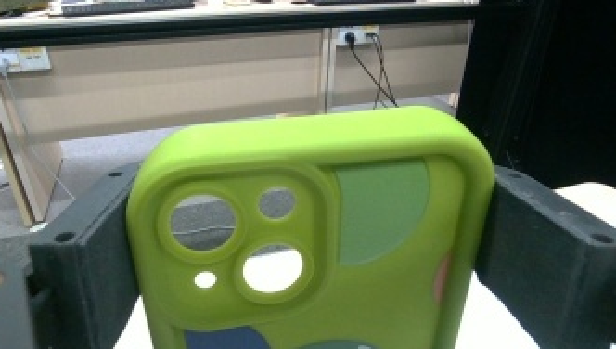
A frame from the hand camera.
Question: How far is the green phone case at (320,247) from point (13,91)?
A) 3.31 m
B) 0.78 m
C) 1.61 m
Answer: C)

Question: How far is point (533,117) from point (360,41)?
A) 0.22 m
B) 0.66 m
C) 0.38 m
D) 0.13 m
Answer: B)

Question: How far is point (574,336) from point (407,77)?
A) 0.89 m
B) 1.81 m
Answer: B)

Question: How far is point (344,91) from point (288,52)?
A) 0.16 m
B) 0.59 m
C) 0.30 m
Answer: C)

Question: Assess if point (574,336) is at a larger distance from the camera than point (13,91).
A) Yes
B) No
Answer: B)

